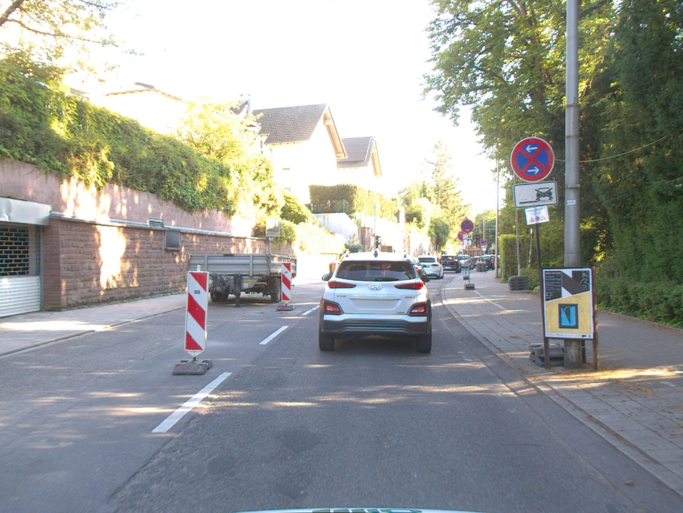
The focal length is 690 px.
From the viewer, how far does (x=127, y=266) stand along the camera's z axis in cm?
2175

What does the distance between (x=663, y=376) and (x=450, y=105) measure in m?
21.2

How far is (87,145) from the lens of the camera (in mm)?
20098

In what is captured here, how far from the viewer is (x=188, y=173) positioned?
2881cm

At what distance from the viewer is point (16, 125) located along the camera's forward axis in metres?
16.7

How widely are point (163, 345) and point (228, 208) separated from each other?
23.3 metres

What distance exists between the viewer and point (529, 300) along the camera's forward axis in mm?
21281

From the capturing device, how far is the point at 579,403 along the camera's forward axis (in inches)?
276

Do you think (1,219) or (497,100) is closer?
(1,219)

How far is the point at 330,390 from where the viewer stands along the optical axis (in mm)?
7878

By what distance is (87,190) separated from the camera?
2043 cm

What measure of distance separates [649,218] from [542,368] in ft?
26.0

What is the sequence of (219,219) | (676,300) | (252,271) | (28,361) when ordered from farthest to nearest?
(219,219), (252,271), (676,300), (28,361)

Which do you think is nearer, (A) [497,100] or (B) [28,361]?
(B) [28,361]

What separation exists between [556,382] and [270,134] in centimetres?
5954

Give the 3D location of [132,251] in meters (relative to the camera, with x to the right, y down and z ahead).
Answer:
(-6.78, -0.16, 22.25)

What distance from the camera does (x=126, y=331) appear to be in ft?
44.7

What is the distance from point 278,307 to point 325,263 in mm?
33178

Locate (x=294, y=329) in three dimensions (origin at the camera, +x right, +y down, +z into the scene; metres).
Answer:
(-0.96, 1.43, 14.04)

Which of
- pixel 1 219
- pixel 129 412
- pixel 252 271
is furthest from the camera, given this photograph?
pixel 252 271

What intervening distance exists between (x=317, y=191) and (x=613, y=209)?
47231 millimetres

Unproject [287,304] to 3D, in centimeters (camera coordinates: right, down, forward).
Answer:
(-168, 141, 2141)
